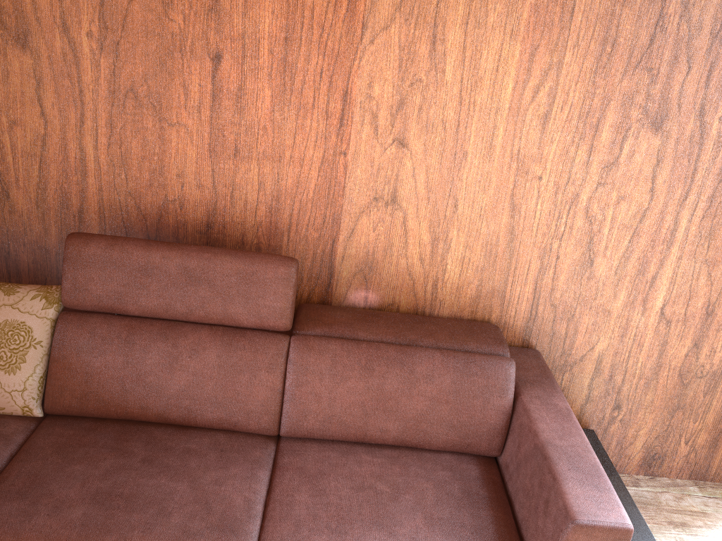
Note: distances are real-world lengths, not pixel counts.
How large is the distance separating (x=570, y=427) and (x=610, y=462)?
480 mm

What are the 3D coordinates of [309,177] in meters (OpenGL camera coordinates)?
(-0.18, 0.28, -1.83)

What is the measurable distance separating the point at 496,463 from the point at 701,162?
1.06m

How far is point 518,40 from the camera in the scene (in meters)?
1.70

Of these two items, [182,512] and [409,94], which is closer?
[182,512]

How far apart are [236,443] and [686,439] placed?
1.57 meters

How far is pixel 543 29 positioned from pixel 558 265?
69 cm

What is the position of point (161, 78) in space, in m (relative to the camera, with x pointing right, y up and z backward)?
(-0.58, 0.54, -1.72)

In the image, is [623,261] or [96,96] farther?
[623,261]

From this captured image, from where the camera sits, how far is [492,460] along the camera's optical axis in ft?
5.74

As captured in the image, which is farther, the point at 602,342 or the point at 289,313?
the point at 602,342

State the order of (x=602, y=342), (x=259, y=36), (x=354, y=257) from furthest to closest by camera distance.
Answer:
1. (x=602, y=342)
2. (x=354, y=257)
3. (x=259, y=36)

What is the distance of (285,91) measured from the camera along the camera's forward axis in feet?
5.70

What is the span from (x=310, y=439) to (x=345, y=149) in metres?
0.82

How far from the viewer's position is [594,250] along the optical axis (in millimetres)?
1929

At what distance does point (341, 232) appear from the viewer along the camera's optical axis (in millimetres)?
1895

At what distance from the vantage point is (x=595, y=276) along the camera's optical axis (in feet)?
6.44

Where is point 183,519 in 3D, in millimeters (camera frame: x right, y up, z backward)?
(-418, -548, -1395)

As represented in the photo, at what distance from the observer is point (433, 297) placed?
1.98 metres

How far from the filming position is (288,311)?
5.66 feet

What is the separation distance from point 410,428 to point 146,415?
712 millimetres

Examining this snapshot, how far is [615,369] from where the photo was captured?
209cm

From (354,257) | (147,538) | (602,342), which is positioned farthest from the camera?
(602,342)
